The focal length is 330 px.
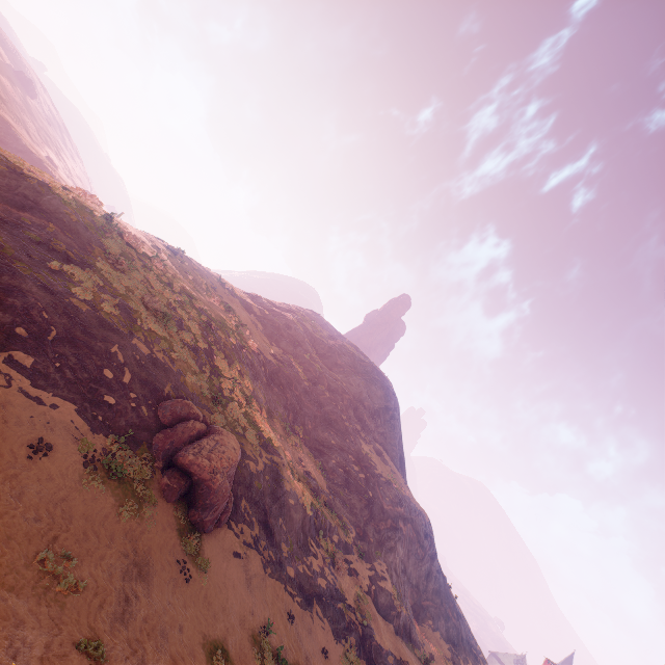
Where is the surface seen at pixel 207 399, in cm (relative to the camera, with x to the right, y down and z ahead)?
(-706, 378, 1875)

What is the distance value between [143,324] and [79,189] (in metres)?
11.4

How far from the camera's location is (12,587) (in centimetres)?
661

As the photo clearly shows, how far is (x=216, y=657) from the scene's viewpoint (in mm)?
9875

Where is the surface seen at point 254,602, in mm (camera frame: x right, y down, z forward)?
(-3180, 10929, 13477)

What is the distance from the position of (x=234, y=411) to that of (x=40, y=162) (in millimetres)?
62987

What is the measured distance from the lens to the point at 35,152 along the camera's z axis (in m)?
55.3

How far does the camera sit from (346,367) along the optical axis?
4984 cm

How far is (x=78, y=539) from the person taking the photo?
887 centimetres

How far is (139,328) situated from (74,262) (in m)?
4.30

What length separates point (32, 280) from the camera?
1307cm

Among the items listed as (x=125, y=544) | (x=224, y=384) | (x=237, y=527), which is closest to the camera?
(x=125, y=544)

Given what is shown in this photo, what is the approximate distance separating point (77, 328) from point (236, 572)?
11846 millimetres

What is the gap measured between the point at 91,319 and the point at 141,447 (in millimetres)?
5850

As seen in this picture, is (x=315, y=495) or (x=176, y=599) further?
(x=315, y=495)

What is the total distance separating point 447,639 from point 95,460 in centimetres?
3738

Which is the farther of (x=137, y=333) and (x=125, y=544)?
(x=137, y=333)

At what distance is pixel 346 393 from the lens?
4356 cm

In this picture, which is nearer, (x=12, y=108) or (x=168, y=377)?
(x=168, y=377)

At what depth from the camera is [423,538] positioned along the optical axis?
35.0 meters

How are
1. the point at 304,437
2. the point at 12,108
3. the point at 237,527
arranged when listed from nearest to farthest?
the point at 237,527, the point at 304,437, the point at 12,108

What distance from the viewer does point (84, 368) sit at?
12.8m

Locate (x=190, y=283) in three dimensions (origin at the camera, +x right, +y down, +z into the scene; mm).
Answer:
(-12197, -4244, 28594)
